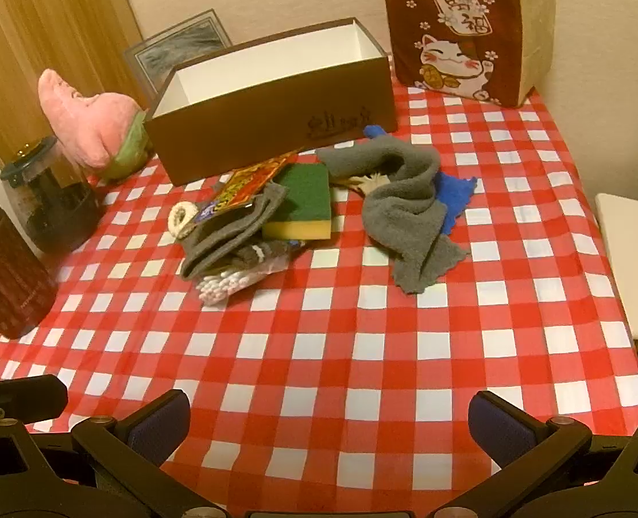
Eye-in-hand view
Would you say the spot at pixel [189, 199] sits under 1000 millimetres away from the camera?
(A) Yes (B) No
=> (A) Yes
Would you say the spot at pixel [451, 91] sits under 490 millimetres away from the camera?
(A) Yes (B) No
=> (B) No
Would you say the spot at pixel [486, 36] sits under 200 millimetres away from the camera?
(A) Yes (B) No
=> (B) No
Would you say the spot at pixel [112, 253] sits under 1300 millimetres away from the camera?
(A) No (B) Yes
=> (B) Yes
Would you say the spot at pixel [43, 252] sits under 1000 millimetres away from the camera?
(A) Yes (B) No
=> (A) Yes
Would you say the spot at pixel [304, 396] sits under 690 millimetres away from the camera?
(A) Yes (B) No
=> (A) Yes
